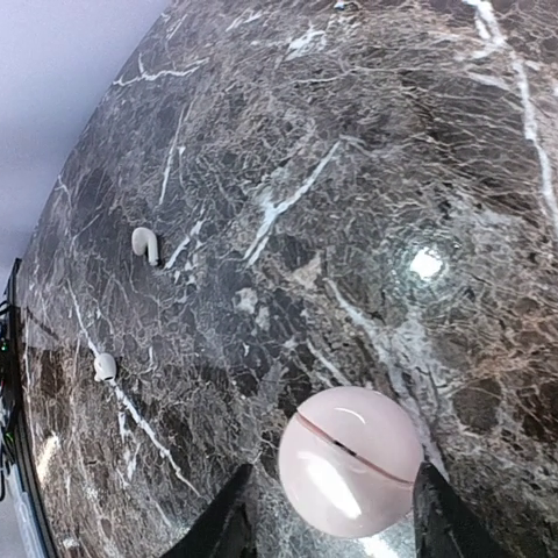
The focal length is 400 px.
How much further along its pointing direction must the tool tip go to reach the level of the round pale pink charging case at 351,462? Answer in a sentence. Moving straight along its axis, the tool tip reaches the level of the round pale pink charging case at 351,462 after 0.013 meters.
